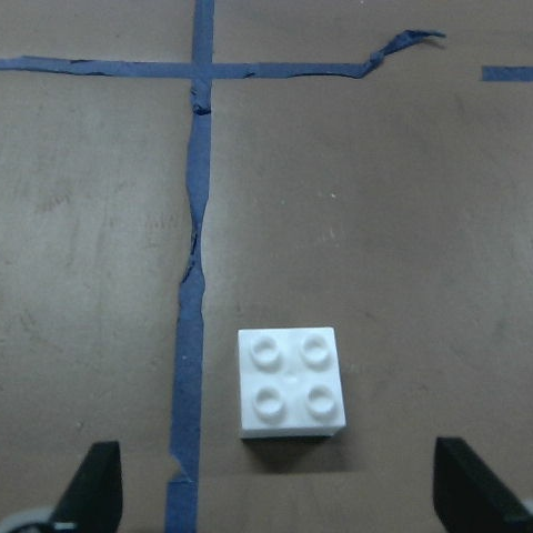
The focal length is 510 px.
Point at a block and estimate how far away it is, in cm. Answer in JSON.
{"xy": [290, 374], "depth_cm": 16.0}
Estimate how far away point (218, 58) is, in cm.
25.2
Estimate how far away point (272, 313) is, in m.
0.193
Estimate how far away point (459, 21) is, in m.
0.266
